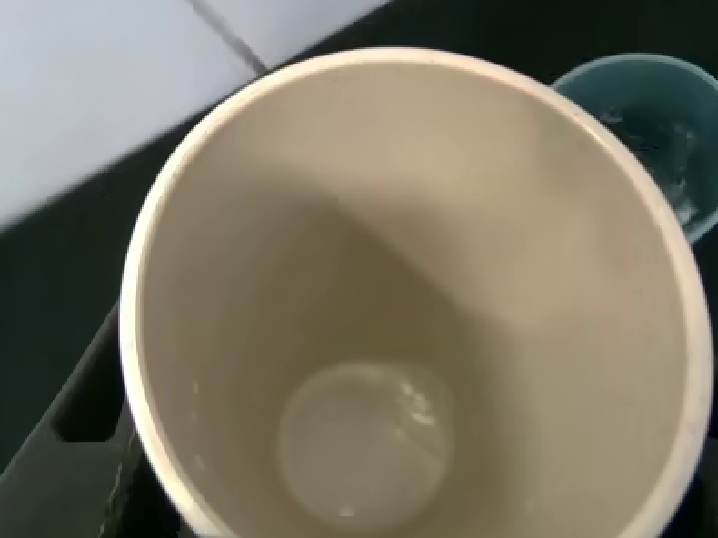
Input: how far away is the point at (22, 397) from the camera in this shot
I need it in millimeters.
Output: 397 mm.
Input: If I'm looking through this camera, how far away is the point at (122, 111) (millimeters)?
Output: 368 mm.
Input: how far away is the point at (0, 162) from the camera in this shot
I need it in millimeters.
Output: 373 mm.
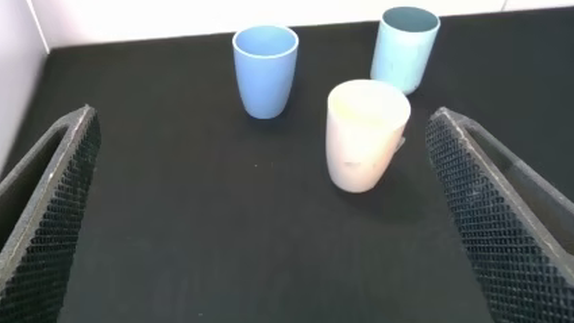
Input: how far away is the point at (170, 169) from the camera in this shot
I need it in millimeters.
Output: 508 mm.
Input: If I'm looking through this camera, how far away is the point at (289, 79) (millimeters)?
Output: 538 mm.
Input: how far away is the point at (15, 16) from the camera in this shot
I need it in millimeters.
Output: 579 mm.
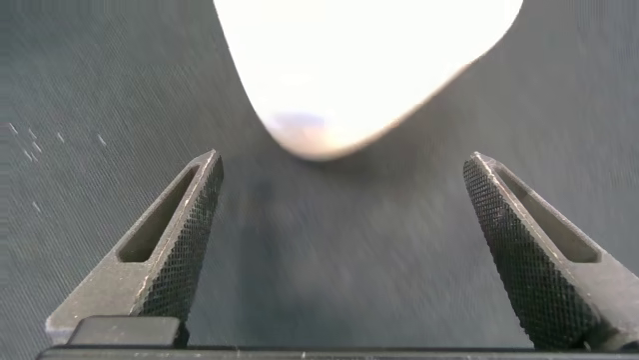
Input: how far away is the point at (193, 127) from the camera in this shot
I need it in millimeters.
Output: 162 mm.
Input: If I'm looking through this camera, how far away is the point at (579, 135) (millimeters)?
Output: 184 mm.
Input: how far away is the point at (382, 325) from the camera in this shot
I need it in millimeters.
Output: 149 mm.
